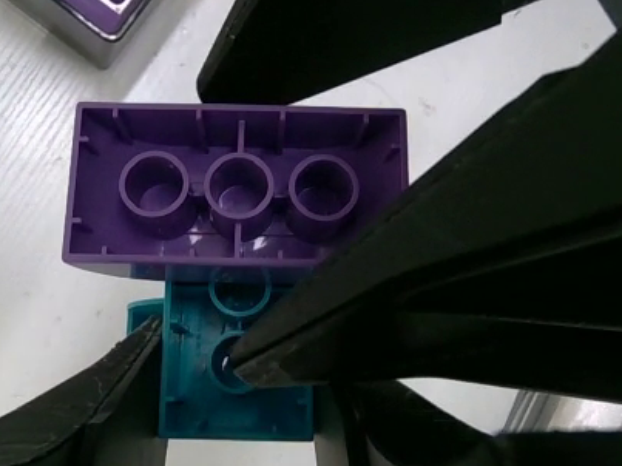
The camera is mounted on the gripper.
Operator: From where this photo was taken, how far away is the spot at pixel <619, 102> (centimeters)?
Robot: 4.9 centimeters
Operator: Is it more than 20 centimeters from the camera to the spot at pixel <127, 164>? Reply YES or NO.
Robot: NO
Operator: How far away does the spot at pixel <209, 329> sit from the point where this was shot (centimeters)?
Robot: 12.8 centimeters
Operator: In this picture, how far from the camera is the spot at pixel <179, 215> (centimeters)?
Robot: 11.3 centimeters
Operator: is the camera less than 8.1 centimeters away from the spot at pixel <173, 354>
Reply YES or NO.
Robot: NO
